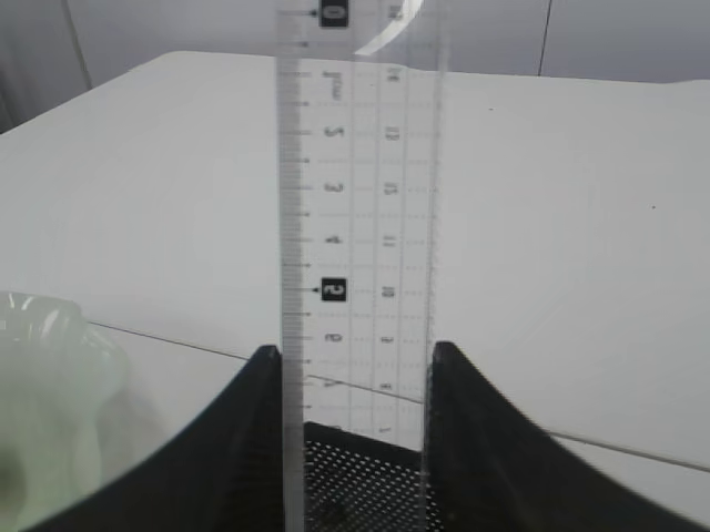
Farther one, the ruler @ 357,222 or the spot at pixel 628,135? The spot at pixel 628,135.
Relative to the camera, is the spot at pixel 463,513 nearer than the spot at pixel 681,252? Yep.
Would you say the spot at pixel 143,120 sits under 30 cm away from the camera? Nope.
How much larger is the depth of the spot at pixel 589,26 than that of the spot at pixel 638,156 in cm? Roughly 22.1 cm.
